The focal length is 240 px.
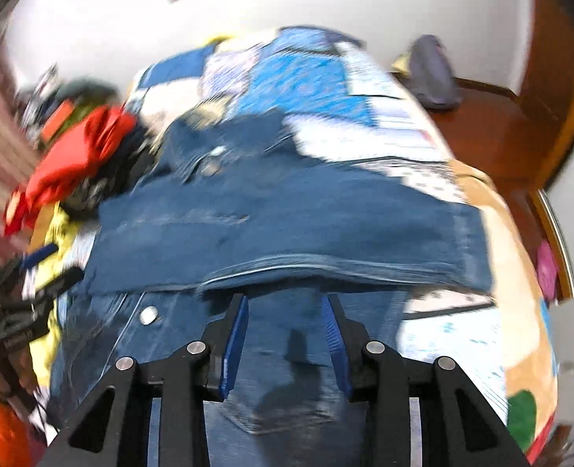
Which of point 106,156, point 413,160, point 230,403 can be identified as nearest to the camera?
point 230,403

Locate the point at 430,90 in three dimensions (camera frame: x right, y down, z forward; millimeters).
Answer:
(777, -778, 967)

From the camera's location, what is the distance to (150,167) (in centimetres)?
43.0

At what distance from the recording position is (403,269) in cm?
18.8

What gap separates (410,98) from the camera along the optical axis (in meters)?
0.455

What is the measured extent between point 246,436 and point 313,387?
0.058 m

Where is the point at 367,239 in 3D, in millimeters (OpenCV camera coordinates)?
(71, 5, 208)

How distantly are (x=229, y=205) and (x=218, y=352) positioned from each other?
222 mm

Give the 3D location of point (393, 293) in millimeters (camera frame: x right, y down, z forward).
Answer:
(92, 51, 190)

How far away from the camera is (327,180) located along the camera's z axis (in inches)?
10.93

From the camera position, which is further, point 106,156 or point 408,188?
point 106,156

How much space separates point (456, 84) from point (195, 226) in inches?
59.95

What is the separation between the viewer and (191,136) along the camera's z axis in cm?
33.3

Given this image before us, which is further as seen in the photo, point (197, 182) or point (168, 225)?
point (197, 182)

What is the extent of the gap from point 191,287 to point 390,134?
37.2 cm

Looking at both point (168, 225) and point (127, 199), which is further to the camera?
point (127, 199)

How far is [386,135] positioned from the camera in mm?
357

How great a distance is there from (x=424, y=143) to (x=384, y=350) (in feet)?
1.235

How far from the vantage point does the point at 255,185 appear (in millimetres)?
294

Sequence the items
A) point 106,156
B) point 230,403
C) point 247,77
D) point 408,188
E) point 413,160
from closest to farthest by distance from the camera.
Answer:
point 230,403 < point 408,188 < point 413,160 < point 106,156 < point 247,77

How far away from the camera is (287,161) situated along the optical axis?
311mm

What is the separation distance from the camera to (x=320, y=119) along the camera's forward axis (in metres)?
0.378

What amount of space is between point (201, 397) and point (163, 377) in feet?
0.046
